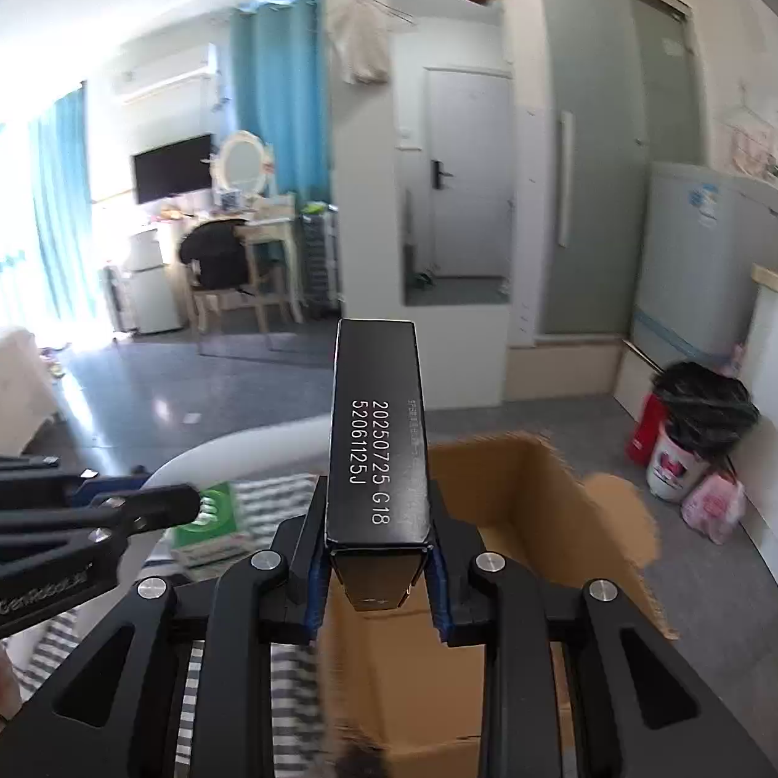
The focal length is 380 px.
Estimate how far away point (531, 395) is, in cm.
151.0
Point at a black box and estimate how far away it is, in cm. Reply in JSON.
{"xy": [379, 476], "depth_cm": 8.9}
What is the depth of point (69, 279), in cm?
254.8
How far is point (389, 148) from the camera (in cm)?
99.4
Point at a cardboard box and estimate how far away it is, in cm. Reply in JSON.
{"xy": [403, 698], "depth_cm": 27.1}
